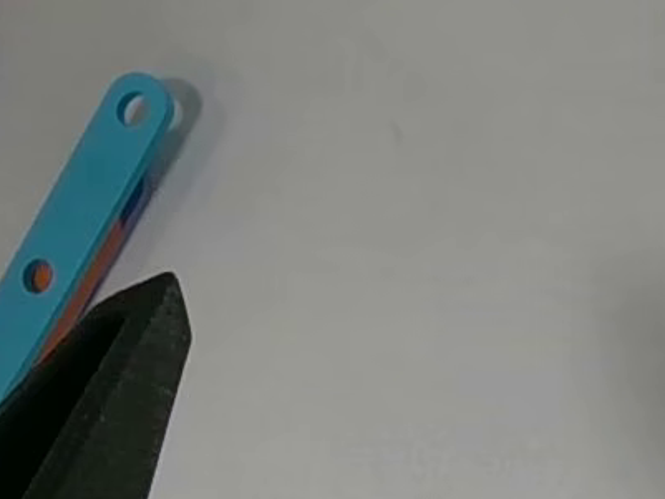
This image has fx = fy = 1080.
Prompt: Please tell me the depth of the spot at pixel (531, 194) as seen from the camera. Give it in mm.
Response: 255 mm, roughly.

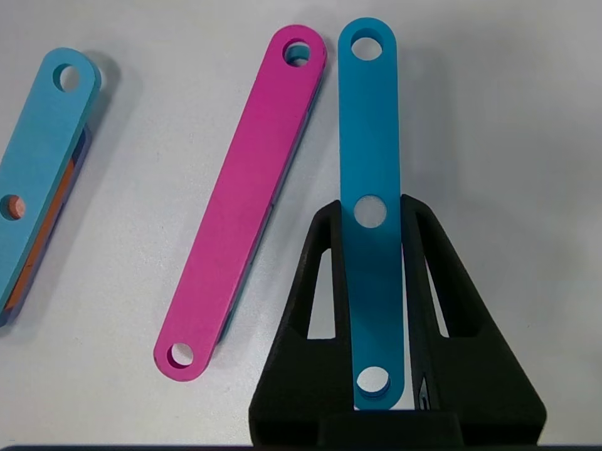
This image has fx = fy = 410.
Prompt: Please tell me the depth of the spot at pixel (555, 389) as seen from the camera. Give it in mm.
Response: 141 mm, roughly.

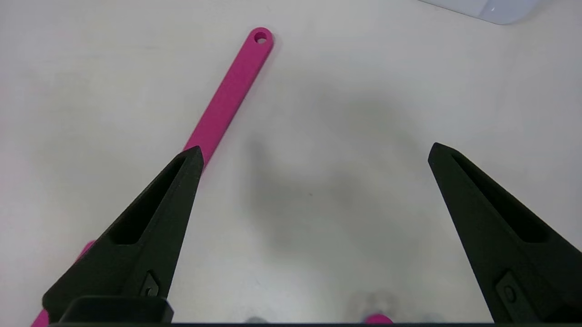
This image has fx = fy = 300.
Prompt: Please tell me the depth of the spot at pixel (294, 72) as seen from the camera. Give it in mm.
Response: 213 mm, roughly.

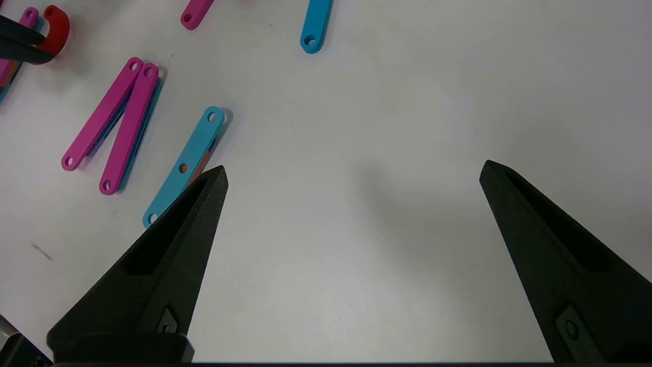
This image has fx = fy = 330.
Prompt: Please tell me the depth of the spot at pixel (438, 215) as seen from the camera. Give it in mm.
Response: 230 mm, roughly.

